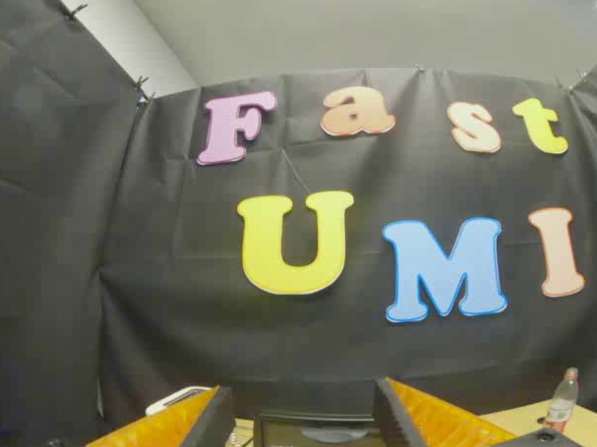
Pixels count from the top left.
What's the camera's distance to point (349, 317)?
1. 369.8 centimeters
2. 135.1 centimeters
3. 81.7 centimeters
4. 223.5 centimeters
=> 3.
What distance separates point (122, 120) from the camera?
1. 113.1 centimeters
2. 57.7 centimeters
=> 1.
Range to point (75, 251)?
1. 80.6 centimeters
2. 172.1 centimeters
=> 1.
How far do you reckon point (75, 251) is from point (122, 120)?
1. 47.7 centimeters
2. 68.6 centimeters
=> 2.
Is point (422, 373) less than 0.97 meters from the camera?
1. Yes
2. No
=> 1.
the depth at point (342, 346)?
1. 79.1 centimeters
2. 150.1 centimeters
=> 1.
